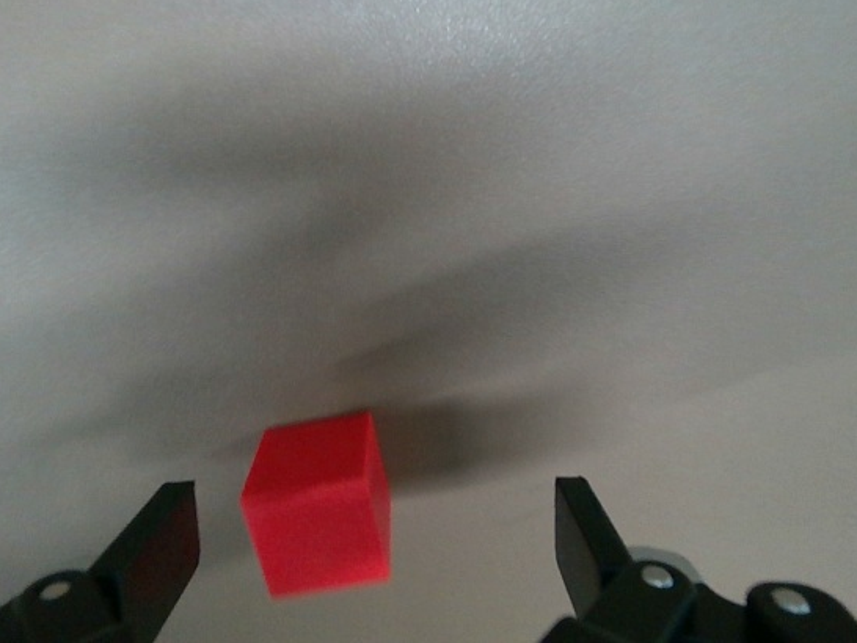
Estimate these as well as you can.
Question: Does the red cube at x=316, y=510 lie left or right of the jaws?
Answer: left

